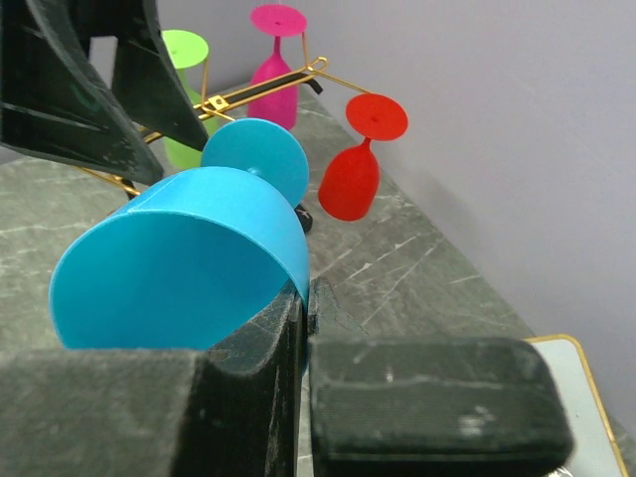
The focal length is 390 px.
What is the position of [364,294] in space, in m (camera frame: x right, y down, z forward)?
(0.063, 0.096, 0.641)

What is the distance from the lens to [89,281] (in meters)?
0.134

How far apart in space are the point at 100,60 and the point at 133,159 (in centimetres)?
60.3

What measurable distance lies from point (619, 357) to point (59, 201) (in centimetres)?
89.8

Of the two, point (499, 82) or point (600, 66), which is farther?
point (499, 82)

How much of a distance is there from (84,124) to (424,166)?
0.575 meters

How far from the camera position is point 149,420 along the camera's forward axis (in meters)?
0.030

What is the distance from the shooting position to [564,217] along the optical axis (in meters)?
0.512

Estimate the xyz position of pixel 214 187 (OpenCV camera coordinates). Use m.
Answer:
(-0.040, -0.017, 0.140)

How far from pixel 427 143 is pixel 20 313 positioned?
2.212 ft

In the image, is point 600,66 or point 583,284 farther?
point 583,284

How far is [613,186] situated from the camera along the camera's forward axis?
0.444m

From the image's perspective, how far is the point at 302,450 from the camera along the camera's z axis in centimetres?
7.6

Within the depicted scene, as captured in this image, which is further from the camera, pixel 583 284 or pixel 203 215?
pixel 583 284

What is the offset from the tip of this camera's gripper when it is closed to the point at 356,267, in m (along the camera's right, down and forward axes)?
(0.055, 0.038, 0.515)

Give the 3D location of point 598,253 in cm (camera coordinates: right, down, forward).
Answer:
(35.0, 2.3, 49.5)

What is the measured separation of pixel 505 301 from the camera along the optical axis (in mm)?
669

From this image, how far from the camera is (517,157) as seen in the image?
531 millimetres

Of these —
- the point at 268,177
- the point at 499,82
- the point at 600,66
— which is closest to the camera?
the point at 268,177

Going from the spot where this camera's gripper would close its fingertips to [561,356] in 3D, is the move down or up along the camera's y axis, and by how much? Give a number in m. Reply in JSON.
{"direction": "down", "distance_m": 0.136}

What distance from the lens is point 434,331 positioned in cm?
62.4

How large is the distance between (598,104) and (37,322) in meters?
0.768

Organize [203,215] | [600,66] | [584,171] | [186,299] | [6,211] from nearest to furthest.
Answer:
[203,215] < [186,299] < [600,66] < [584,171] < [6,211]

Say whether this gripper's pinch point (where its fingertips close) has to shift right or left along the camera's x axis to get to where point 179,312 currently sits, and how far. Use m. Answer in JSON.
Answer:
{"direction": "left", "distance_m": 0.060}

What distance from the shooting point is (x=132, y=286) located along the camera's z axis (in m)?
0.154

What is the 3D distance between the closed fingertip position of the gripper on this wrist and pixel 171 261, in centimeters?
6.8

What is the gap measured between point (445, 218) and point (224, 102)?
0.442 metres
